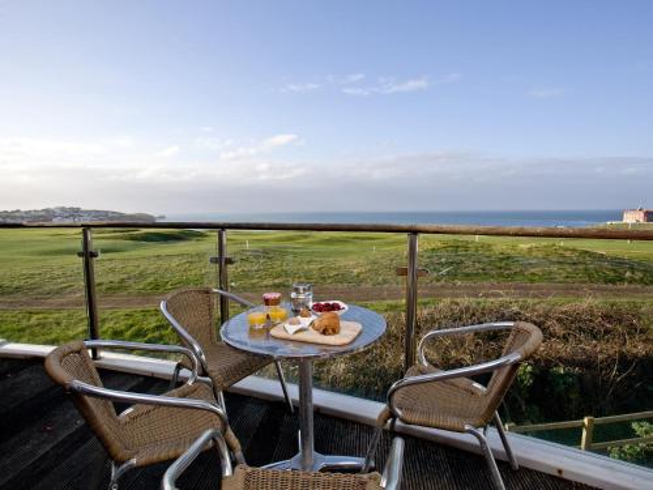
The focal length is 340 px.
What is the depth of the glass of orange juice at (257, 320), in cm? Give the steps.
Edges: (247, 320), (267, 320)
Actual size ≈ 9.4 cm
Apparent size = 267 - 247 = 20 px
Distance = focal length × actual size / apparent size = 340 × 9.4 / 20 = 159.8 cm
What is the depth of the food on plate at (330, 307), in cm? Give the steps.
Edges: (311, 307), (345, 305)
Actual size ≈ 17.5 cm
Apparent size = √((345 - 311)² + (307 - 305)²) = 34 px
Distance = focal length × actual size / apparent size = 340 × 17.5 / 34 = 175.0 cm
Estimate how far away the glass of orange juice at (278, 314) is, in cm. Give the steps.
Edges: (267, 314), (287, 315)
Actual size ≈ 9.9 cm
Apparent size = √((287 - 267)² + (315 - 314)²) = 20 px
Distance = focal length × actual size / apparent size = 340 × 9.9 / 20 = 168.3 cm
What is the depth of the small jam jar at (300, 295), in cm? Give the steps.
Edges: (299, 282), (299, 311)
Actual size ≈ 16.2 cm
Apparent size = 311 - 282 = 29 px
Distance = focal length × actual size / apparent size = 340 × 16.2 / 29 = 189.9 cm
